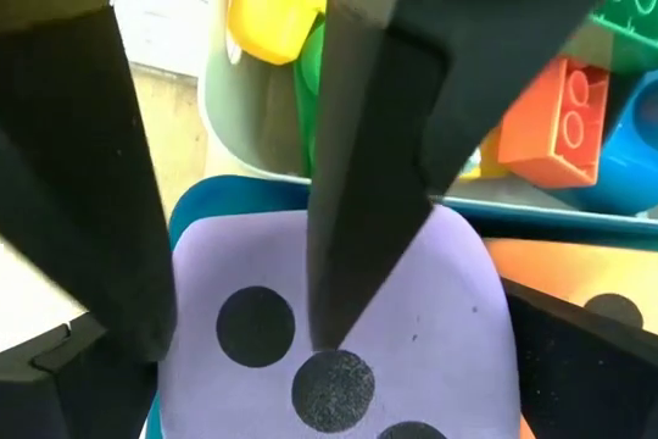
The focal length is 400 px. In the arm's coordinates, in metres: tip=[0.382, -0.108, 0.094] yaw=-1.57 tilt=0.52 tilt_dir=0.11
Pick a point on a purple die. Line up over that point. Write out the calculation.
Purple die: at (410, 334)
Where the gripper would land: (326, 289)
Gap right in the picture ≈ 0.015 m
Gap up in the picture ≈ -0.008 m
Picture right, in the arm's axes = (cos(yaw), sin(yaw)) = (cos(-1.57), sin(-1.57)) = (0.001, -1.000)
Picture up, in the arm's axes = (-sin(yaw), cos(yaw)) = (1.000, 0.001)
Move = gap right * picture right + gap up * picture up = 0.015 * (0.001, -1.000) + (-0.008) * (1.000, 0.001) = (-0.008, -0.015) m
Goal = tip + move = (0.382, -0.108) + (-0.008, -0.015) = (0.374, -0.123) m
Distance to move = sqrt((-0.008)^2 + (-0.015)^2) = 0.017 m
Lined up before moving (within 0.02 m)? 0.017 < 0.02, so yes
